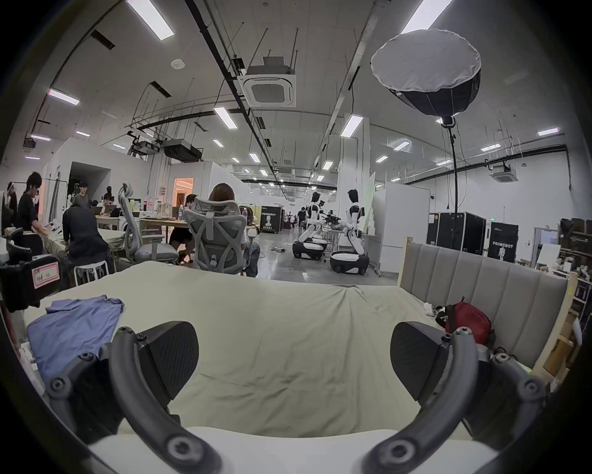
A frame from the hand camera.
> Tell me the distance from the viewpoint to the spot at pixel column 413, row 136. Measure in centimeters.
About 533.4 centimeters from the camera.
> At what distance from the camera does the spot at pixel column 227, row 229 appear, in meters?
I'd estimate 1.257 meters.
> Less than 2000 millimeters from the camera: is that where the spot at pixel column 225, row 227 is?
Yep.
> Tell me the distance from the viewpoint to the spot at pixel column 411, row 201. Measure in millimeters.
About 2819 millimeters from the camera.
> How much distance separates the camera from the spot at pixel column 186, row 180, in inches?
Maybe 244.1 inches.
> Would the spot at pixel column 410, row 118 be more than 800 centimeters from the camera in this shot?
Nope.
